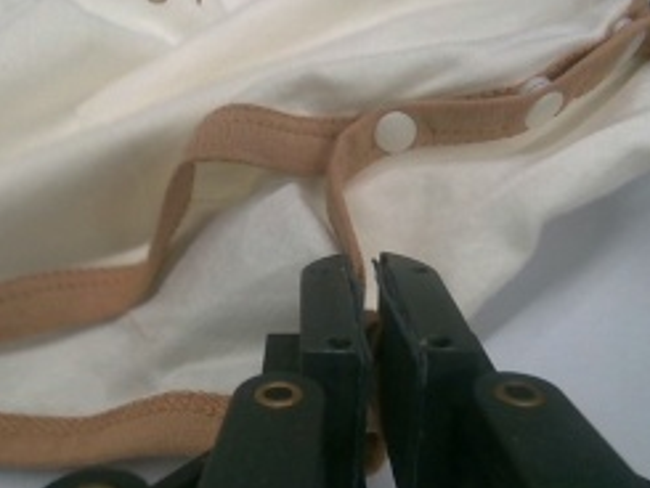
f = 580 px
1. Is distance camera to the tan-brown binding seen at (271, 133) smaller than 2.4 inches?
No.
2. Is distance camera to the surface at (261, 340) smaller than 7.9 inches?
Yes.
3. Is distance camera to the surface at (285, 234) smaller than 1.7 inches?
No.
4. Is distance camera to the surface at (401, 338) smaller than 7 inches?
Yes.
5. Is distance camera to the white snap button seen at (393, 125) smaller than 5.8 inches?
Yes.
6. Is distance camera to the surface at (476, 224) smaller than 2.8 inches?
No.
